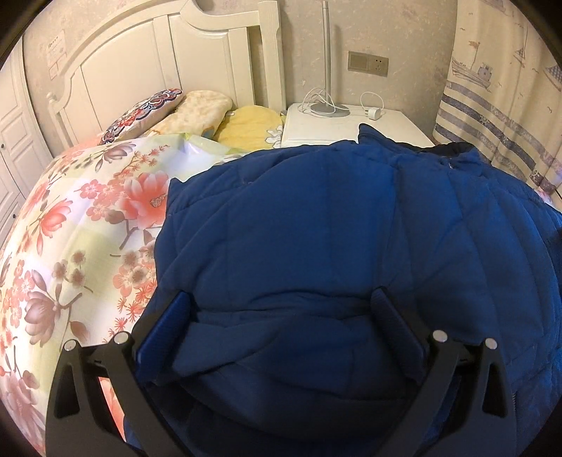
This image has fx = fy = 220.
Q: Tell me which of the large blue quilted jacket @ (334, 225) and the white nightstand @ (351, 127) sits nearer to the lens.
A: I'd say the large blue quilted jacket.
Q: Tell me which of the yellow blanket @ (253, 127) and point (177, 122) sits nearer to the lens.
A: I'd say point (177, 122).
Q: Tell me which of point (317, 83) and point (372, 335) sits nearer to the lens.
A: I'd say point (372, 335).
Q: Tell me which of point (404, 108) and point (244, 395) sits nearer to the lens.
A: I'd say point (244, 395).
Q: Tell me which of point (290, 278) and point (315, 92) sits nearer to the lens.
A: I'd say point (290, 278).
